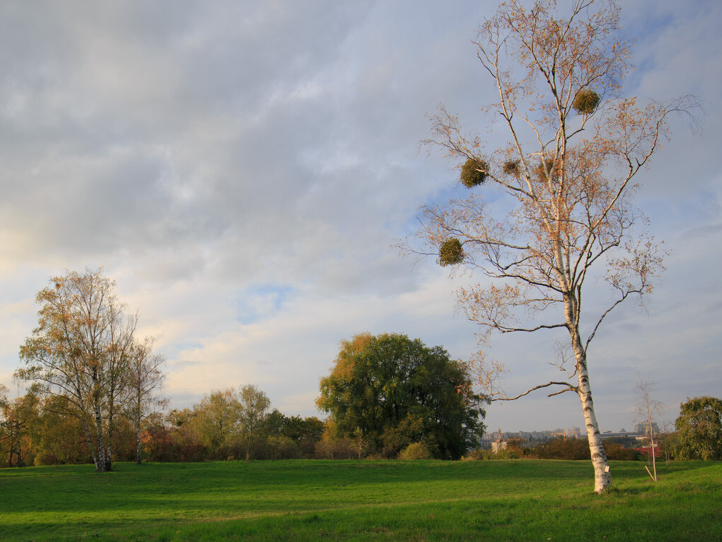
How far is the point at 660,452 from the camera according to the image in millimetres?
22653

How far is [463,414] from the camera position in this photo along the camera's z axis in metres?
44.1

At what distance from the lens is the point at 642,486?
1259cm

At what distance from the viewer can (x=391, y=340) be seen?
47.3m

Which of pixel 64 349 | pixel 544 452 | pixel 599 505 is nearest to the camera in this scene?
pixel 599 505

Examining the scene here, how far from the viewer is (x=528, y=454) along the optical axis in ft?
145

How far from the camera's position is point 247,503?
60.5 feet

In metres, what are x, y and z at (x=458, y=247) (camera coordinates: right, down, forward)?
(3.03, -0.70, 13.30)

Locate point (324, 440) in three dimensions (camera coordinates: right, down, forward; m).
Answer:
(-4.02, 19.01, 48.28)

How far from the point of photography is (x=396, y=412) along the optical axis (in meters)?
45.6

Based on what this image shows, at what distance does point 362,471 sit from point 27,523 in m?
20.8

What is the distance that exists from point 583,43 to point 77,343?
1539 inches

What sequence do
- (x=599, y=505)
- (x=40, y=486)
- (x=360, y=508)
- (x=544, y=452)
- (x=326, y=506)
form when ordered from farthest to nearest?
(x=544, y=452), (x=40, y=486), (x=326, y=506), (x=360, y=508), (x=599, y=505)

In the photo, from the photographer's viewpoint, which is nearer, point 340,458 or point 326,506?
point 326,506

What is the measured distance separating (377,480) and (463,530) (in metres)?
20.4

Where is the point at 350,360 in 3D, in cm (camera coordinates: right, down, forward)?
(-103, 960, 4579)

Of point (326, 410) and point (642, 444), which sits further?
point (326, 410)

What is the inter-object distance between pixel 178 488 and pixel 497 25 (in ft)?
92.4

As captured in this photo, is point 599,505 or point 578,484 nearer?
point 599,505

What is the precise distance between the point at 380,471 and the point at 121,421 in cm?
2302

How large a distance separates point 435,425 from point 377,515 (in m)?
35.1

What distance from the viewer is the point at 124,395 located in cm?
3767

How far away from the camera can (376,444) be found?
44.4 meters
